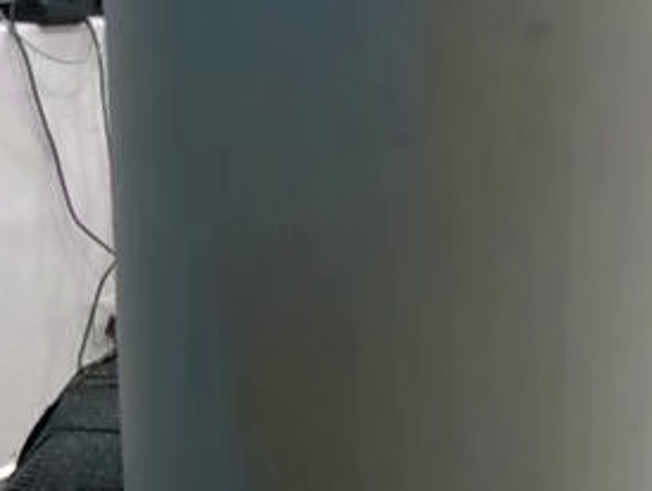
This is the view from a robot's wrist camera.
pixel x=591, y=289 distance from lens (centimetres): 5.7
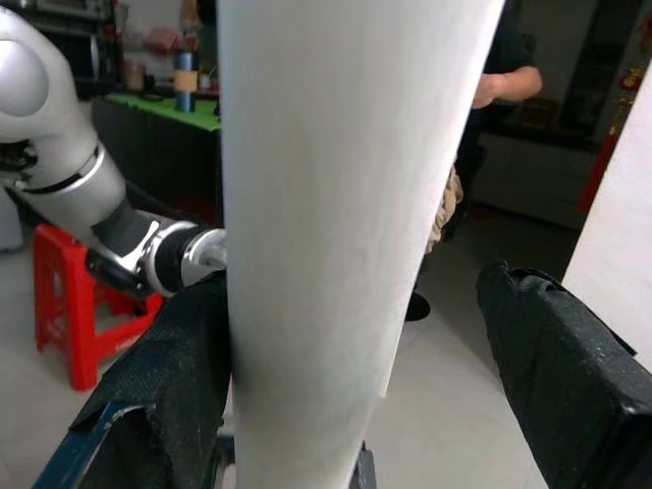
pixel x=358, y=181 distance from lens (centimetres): 5.4
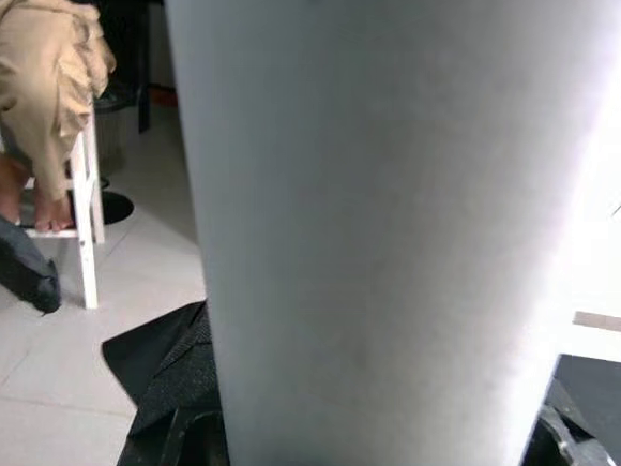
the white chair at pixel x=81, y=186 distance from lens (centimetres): 126.9
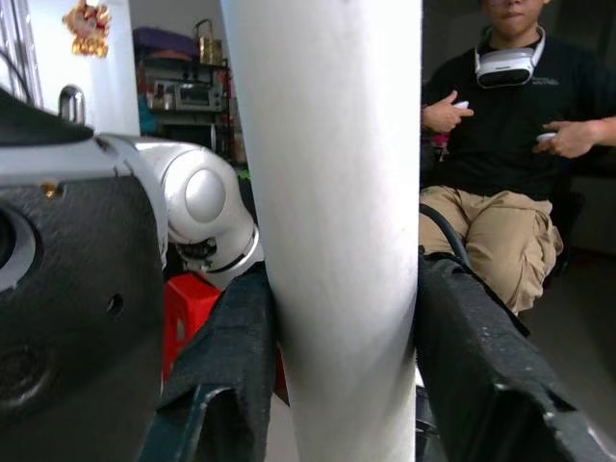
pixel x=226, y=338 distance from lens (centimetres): 6.8
